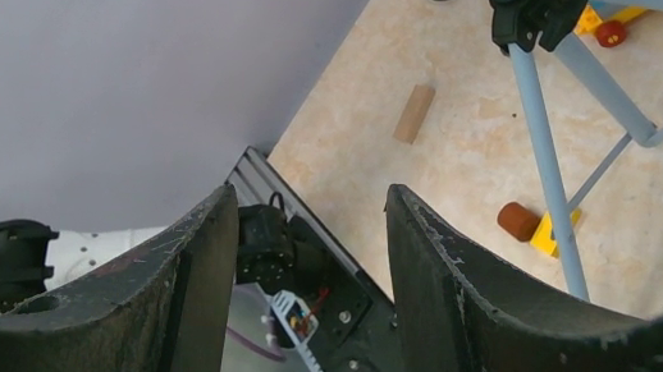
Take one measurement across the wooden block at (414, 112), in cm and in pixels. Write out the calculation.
Physical span ≈ 7.9 cm
Edges: (401, 141), (427, 85)
Span in pixels = √((427 - 401)² + (141 - 85)²) = 62 px
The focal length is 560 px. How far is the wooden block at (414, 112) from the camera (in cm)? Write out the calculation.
Distance = focal length × physical span / span in pixels = 560 × 7.9 / 62 = 71.4 cm
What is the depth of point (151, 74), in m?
0.824
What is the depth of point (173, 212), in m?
0.932
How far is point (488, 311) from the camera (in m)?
0.068
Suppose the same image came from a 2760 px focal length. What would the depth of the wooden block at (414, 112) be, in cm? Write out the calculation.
Distance = focal length × physical span / span in pixels = 2760 × 7.9 / 62 = 351.7 cm
